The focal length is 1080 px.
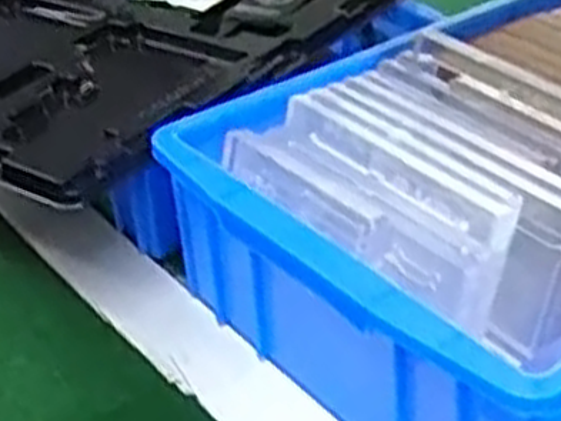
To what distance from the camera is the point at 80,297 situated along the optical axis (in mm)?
478

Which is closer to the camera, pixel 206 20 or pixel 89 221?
pixel 89 221

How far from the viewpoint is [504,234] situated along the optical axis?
0.382 metres

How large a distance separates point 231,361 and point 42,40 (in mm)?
259

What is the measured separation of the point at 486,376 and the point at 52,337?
21.2 cm

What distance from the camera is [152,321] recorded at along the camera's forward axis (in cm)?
46.8

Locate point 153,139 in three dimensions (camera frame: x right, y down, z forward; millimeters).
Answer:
(-51, -28, 427)

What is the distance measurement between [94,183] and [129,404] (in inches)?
3.58

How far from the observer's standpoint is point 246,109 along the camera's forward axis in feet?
1.485

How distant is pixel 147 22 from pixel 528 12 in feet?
0.641

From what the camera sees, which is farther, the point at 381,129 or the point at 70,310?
the point at 70,310

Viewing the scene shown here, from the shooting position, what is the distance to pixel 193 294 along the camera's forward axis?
0.479 meters

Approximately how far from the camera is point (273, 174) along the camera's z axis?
0.425 m

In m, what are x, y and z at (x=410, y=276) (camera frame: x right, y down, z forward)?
(0.046, 0.023, 0.389)

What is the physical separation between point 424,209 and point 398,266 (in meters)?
0.025

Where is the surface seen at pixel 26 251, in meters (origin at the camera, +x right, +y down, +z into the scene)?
(-0.125, 0.020, 0.522)

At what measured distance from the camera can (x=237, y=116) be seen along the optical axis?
0.451 m

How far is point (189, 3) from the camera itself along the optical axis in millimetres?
590

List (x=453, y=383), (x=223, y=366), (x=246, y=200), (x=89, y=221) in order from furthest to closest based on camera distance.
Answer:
(x=89, y=221), (x=223, y=366), (x=246, y=200), (x=453, y=383)

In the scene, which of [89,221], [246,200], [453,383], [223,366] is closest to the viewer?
[453,383]

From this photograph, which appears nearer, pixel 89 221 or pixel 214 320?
pixel 214 320

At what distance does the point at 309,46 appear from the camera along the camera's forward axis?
0.542m

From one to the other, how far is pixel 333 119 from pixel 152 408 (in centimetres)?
13.6
